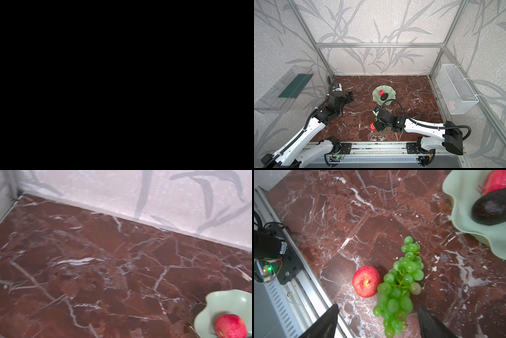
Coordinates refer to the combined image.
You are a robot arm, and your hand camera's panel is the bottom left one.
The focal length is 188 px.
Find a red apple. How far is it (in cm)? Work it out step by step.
Position in the image: (230, 328)
Edge pixels: (217, 335), (244, 323)
Size in the image = √((244 - 217)² + (335 - 323)²) = 30 px
Physical size ≈ 5.5 cm
Distance from the camera = focal length × physical size / size in the image = 188 × 5.5 / 30 = 34.5 cm
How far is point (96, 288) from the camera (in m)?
0.42
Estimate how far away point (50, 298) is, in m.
0.39
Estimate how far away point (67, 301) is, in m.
0.40
